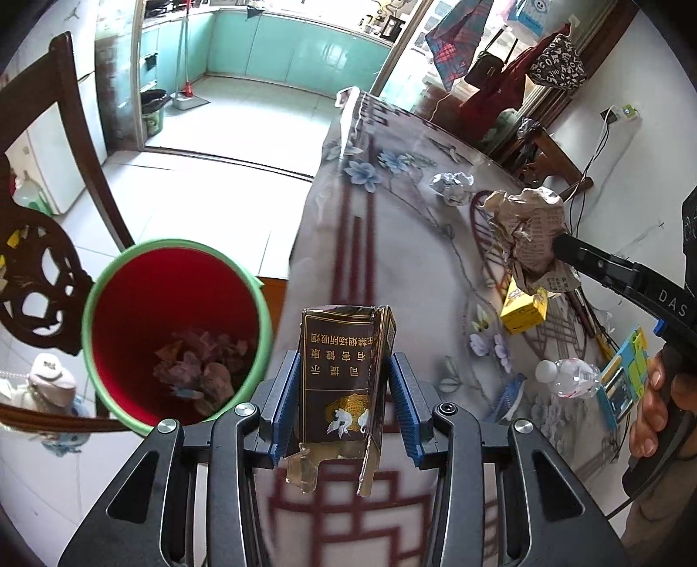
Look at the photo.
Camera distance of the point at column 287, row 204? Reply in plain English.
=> I'd say 1.269 m.
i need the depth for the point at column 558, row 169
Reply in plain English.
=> It's 0.756 m away.
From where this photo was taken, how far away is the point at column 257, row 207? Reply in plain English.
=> Somewhere near 1.199 m.
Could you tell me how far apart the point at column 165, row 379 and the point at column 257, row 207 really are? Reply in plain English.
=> Straight line: 0.993 m.
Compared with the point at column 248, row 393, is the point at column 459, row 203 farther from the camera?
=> Yes.
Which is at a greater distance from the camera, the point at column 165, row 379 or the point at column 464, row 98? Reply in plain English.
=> The point at column 464, row 98 sits farther back.
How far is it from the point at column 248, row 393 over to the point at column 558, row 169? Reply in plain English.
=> Somewhere around 1.257 m.
